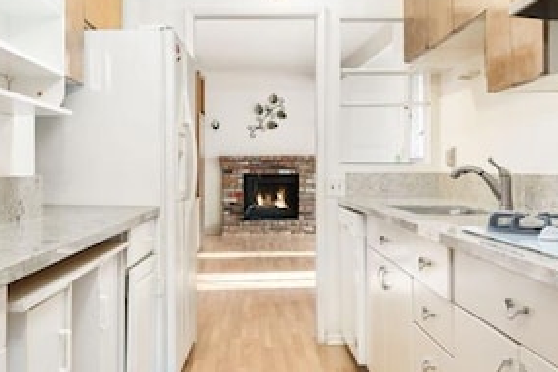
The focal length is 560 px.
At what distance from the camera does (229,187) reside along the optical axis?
27.5ft

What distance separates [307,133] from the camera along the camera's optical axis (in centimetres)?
853

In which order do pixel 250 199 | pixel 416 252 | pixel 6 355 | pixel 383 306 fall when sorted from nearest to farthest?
pixel 6 355
pixel 416 252
pixel 383 306
pixel 250 199

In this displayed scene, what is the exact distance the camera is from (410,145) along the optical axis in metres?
3.73

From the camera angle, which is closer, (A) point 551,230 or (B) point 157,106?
(A) point 551,230

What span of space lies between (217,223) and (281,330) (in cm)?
491

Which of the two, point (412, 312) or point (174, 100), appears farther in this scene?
point (174, 100)

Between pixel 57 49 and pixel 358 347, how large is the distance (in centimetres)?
207

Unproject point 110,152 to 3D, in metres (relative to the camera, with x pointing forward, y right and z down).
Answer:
(2.50, -0.77, -0.15)

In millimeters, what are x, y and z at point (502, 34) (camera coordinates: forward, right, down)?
(1848, 733, -505)

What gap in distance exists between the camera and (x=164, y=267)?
2.58 m

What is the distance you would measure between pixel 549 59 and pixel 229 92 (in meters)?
7.06

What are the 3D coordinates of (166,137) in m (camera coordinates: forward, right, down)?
(2.51, -0.52, -0.23)

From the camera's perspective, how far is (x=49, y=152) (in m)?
2.51

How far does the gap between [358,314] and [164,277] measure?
1038 mm

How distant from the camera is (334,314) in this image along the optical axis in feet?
11.3

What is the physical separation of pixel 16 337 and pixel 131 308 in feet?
3.44

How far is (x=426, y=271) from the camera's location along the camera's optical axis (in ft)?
5.94

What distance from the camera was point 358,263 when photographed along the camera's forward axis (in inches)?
118

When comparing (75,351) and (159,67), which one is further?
(159,67)

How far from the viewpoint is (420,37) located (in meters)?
2.74

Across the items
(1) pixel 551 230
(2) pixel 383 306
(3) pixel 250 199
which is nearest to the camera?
(1) pixel 551 230

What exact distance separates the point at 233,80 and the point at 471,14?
6.53 m
